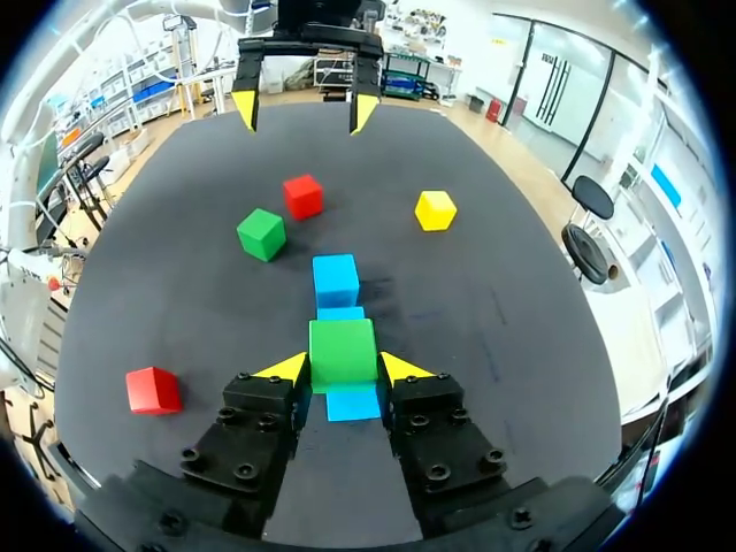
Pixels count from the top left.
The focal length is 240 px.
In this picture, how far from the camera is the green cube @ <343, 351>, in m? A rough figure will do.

0.10 metres

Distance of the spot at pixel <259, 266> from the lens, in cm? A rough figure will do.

20 centimetres

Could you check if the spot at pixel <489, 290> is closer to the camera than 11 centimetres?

no

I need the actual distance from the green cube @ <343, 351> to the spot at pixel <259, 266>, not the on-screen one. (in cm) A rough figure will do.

14 centimetres

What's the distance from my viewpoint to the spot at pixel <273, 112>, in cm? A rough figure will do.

43 centimetres

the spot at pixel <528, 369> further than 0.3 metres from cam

no

